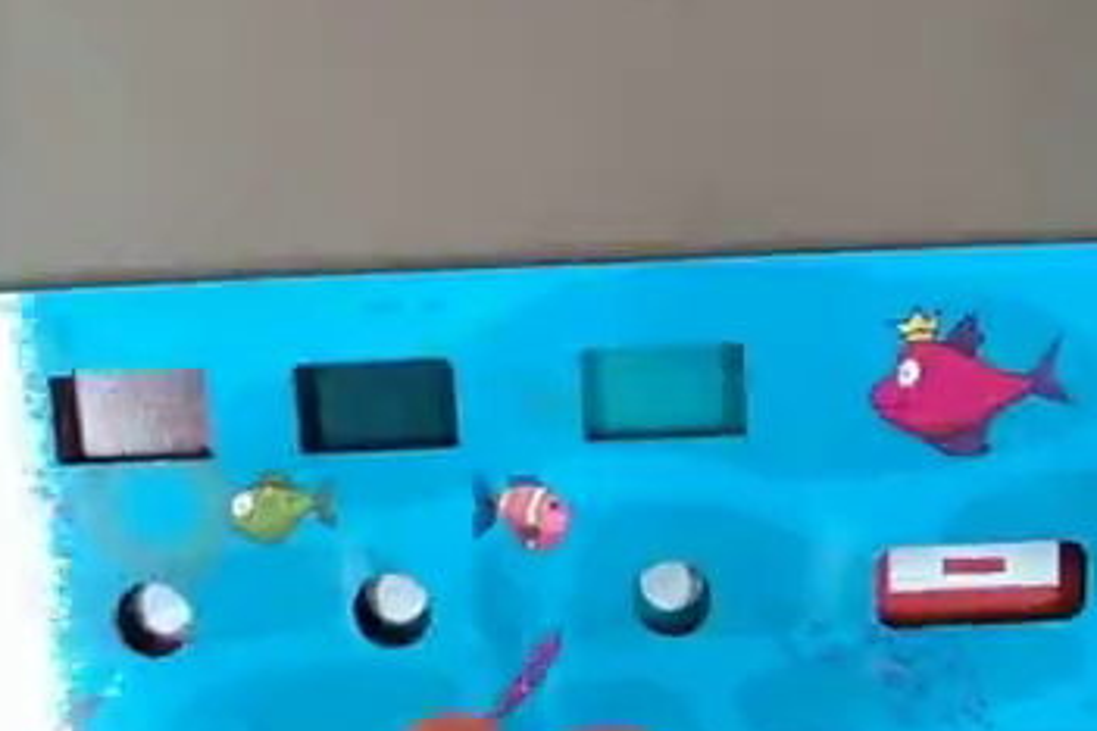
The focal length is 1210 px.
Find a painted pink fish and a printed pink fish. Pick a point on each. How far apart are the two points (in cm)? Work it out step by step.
Painted pink fish: pixel (945, 395), depth ≈ 19.1 cm
Printed pink fish: pixel (529, 504), depth ≈ 19.3 cm
Difference across the image ≈ 6.8 cm
Depth difference = 19.3 − 19.1 = 0.2 cm
Straight-line distance = √(difference across the image² + depth difference²) = √(6.8² + 0.2²) = 6.8 cm
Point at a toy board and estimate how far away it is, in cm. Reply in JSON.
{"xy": [70, 576], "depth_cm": 19.5}
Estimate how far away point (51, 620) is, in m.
0.196
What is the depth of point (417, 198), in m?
0.190
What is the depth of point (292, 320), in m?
0.190
